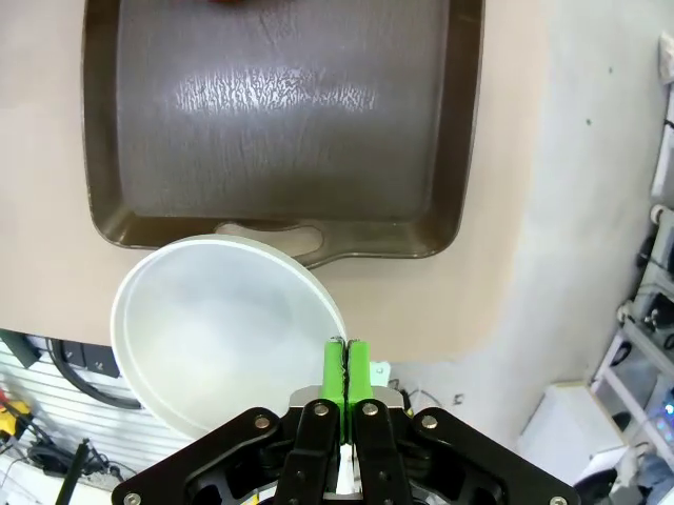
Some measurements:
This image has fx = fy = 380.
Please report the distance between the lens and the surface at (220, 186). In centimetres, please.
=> Roughly 28 centimeters.
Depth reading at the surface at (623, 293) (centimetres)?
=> Roughly 146 centimeters.
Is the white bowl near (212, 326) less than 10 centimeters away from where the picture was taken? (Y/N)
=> N.
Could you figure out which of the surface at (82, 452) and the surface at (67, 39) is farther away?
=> The surface at (82, 452).
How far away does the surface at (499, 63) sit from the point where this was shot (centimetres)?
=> Roughly 25 centimeters.
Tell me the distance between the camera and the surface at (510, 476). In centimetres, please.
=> Roughly 7 centimeters.
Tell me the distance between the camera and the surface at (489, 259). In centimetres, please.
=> Roughly 32 centimeters.
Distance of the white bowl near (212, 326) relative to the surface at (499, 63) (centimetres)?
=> Roughly 27 centimeters.
